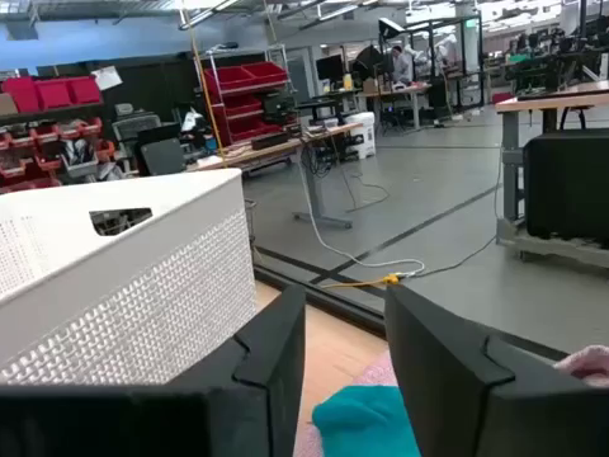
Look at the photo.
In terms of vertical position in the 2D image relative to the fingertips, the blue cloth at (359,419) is further down.
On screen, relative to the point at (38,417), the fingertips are higher.
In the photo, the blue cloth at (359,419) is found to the right of the gripper.
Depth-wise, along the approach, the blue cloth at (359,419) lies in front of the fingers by 5 in.
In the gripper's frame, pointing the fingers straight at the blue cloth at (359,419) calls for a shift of 1 in to the right and 6 in down.
